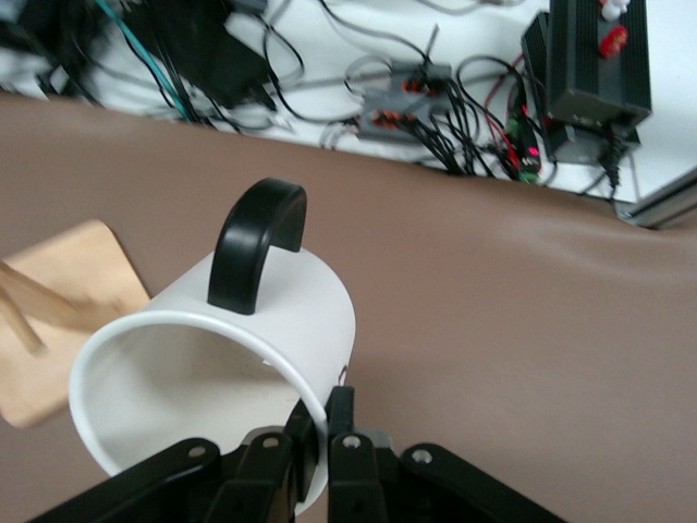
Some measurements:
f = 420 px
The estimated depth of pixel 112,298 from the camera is 0.45 m.
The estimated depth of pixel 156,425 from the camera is 0.17 m.
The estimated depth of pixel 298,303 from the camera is 0.16 m.
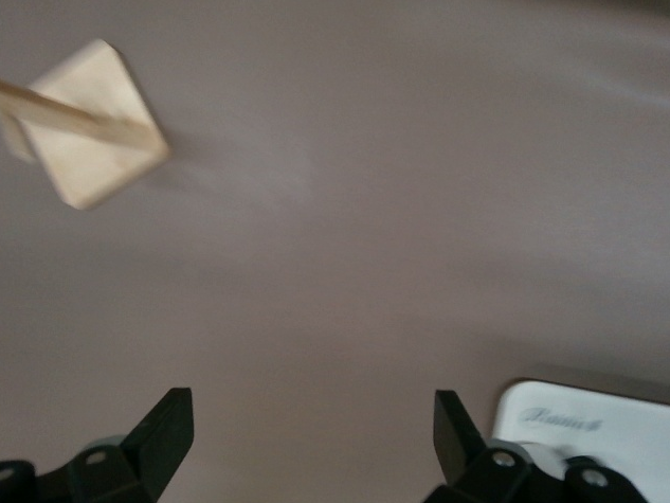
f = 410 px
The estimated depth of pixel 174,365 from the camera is 0.56 m.
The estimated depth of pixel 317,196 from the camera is 0.51 m.
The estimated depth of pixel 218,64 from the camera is 0.52 m.
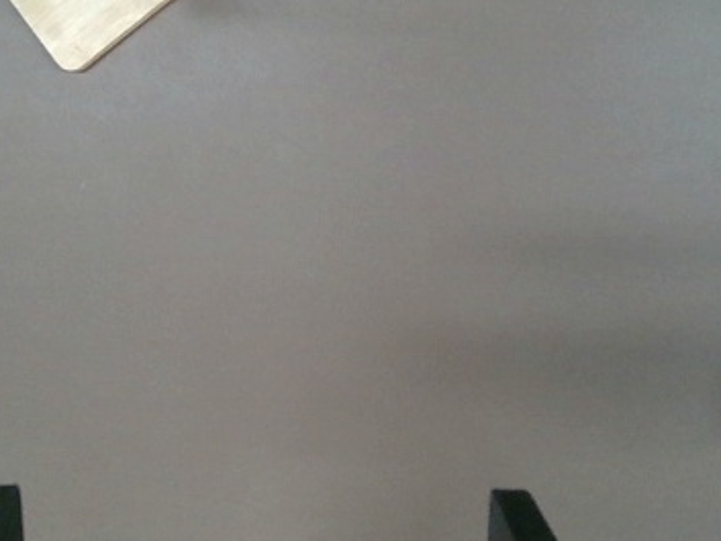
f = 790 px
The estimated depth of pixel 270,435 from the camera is 0.66 m.
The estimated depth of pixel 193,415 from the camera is 0.66 m.
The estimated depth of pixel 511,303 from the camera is 0.64 m.
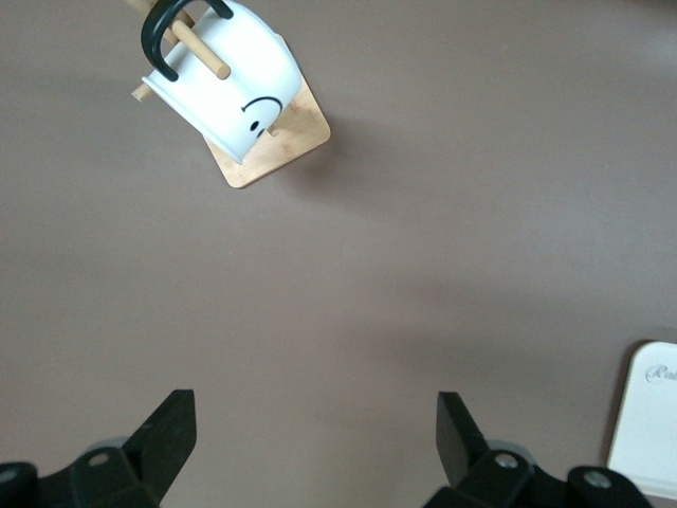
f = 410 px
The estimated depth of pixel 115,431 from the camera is 0.62 m.
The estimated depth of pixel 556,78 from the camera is 0.55 m.
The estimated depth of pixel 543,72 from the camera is 0.55 m.
